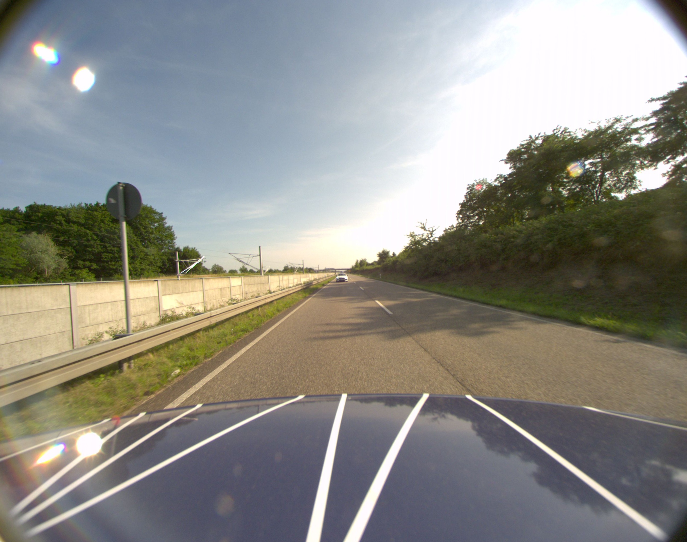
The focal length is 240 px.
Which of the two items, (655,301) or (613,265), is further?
(613,265)

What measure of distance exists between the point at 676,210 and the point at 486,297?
7386 millimetres

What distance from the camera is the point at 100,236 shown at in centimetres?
5532

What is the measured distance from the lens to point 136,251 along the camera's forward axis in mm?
58280

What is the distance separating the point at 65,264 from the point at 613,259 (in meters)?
77.4

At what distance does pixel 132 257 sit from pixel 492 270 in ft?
258

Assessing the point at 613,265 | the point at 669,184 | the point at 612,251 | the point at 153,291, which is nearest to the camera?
the point at 612,251

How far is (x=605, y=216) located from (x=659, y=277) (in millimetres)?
5109

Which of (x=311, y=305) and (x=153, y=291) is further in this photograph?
(x=153, y=291)

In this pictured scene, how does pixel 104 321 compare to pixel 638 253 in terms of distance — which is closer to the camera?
pixel 638 253

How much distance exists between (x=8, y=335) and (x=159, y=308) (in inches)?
277

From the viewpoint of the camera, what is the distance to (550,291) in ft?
36.3

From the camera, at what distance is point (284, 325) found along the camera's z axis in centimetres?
787

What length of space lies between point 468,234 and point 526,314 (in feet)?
66.0

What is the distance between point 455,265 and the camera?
23.7m

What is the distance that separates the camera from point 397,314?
911 cm

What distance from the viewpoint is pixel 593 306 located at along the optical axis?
8365 millimetres

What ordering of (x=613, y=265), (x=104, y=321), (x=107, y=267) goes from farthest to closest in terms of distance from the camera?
(x=107, y=267)
(x=104, y=321)
(x=613, y=265)

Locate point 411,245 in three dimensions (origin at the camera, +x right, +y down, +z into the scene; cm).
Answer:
(1115, -470, 4037)

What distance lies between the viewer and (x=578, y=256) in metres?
12.3

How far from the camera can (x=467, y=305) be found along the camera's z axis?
35.6ft

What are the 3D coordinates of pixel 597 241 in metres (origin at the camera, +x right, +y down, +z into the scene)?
(11.80, -1.51, 11.26)

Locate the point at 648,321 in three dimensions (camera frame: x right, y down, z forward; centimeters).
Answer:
(838, 131, 665)
